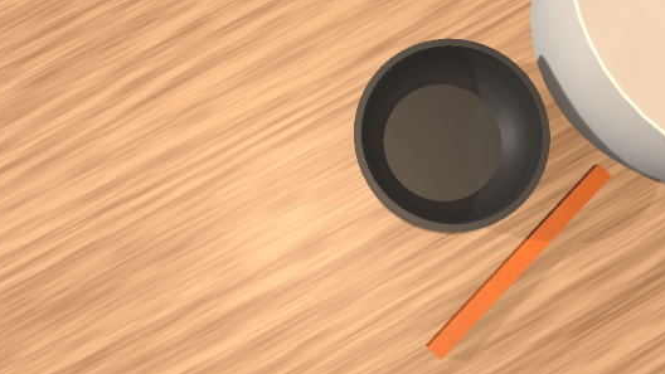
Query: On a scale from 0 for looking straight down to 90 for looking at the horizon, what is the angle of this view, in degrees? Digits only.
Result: 5
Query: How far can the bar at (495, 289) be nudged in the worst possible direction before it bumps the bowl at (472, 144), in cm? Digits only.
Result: 2.2
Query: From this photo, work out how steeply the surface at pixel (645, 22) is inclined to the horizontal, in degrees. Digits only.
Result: 0
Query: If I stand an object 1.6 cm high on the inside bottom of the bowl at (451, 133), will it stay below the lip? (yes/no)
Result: yes
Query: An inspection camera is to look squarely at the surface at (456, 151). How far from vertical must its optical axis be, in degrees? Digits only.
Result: 0
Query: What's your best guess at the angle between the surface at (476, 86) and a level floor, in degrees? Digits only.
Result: 44
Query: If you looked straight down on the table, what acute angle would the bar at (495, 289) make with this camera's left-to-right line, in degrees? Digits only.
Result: 45
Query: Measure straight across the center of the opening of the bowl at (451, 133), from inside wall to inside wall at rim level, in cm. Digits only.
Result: 8.0
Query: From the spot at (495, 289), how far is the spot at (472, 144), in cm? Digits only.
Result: 6.9
